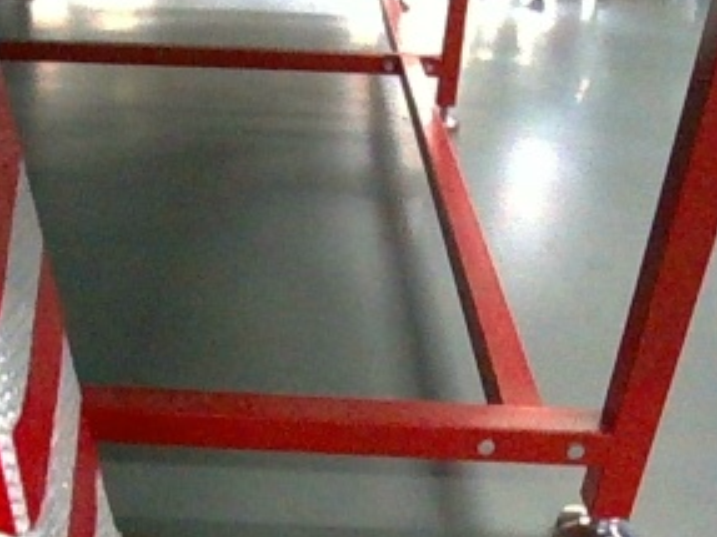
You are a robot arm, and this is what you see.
In camera coordinates, point (695, 203) has a depth of 78.8cm.
The estimated depth of point (675, 348) from the camera is 85.0cm.
Point (36, 483) sits 57.6cm from the camera.
Seen from the camera, point (400, 483) lies at a depth of 102.4cm.
From where the picture was taken, point (36, 503) is about 57.2cm away.
Seen from the camera, point (683, 280) lies at a depth of 82.1cm.
